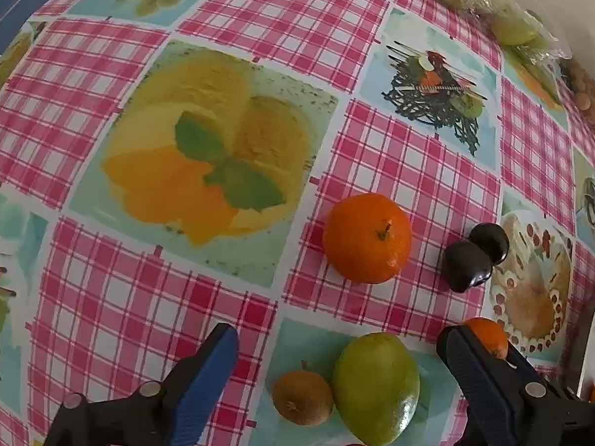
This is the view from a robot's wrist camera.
Am I right that the tangerine at pixel (367, 239) is wider than 2 centimetres? Answer yes or no.
=> yes
Compute the norm of the vector from the green fruit at pixel (375, 382) to the brown fruit at pixel (301, 392). No need to be exact. Reply in plain English.
=> Best guess: 3 centimetres.
